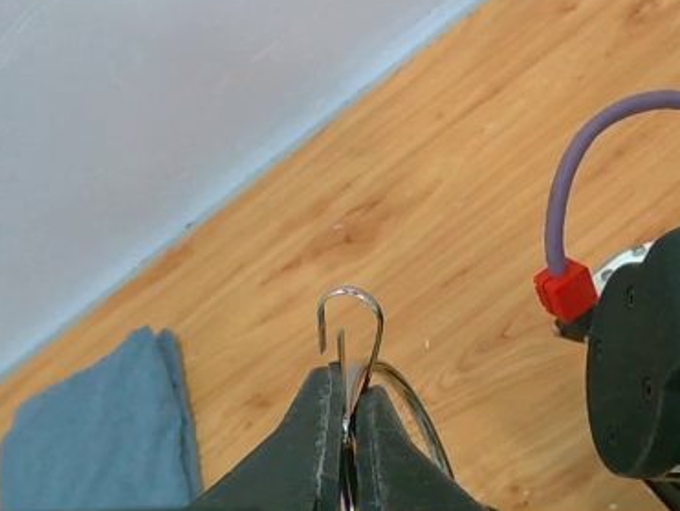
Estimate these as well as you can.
<question>Estimate the camera's range to pixel (120,361). Use cm. Number only.</question>
<answer>63.1</answer>
<question>Give the depth of pixel (99,10) relative to the camera. Use cm. Number only.</question>
<answer>62.3</answer>
<question>In this picture, how far from the camera is pixel (481,44)? Use cm. Number only.</question>
<answer>68.9</answer>
